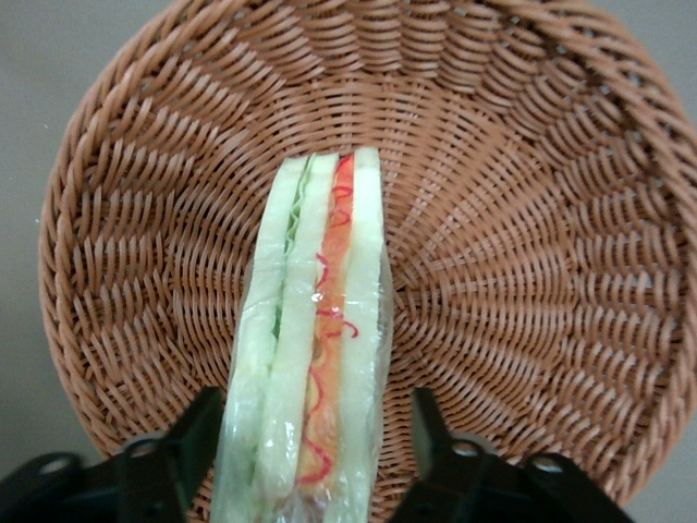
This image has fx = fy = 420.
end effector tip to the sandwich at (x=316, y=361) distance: 3 cm
